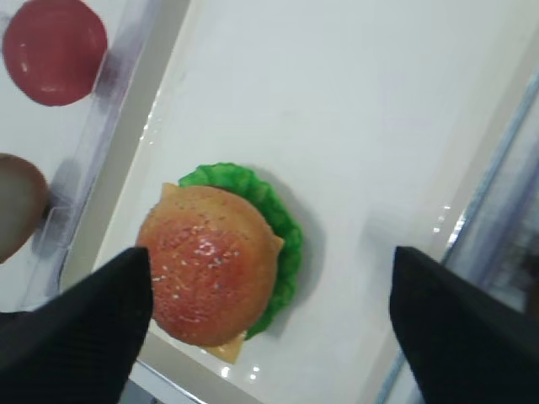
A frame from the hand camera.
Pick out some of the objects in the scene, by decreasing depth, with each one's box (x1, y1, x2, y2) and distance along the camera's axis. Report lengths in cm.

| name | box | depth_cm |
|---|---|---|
| clear plastic bin | [0, 0, 161, 311] | 36.5 |
| brown round object | [0, 154, 47, 263] | 33.0 |
| red round object | [3, 0, 108, 106] | 29.0 |
| brown round object | [137, 184, 282, 347] | 22.5 |

